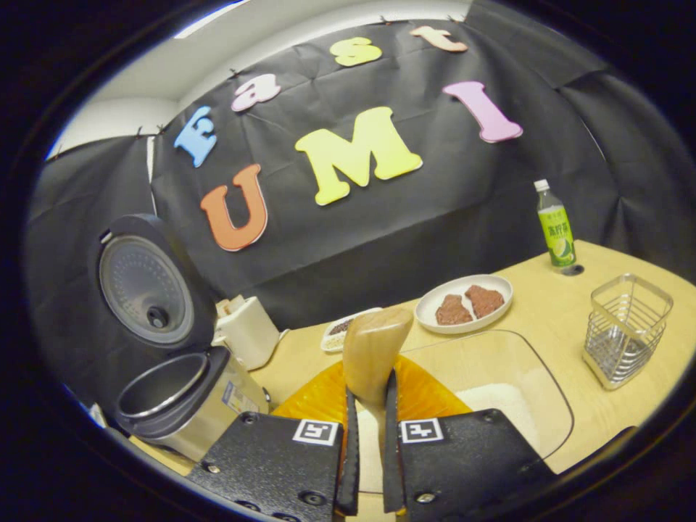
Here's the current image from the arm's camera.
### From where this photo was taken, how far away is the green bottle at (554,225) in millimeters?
The green bottle at (554,225) sits about 312 mm away.

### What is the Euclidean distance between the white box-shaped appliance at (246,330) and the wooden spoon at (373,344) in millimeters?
About 505 mm, straight-line.

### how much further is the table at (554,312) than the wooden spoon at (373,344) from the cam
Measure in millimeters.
Looks like 157 mm.

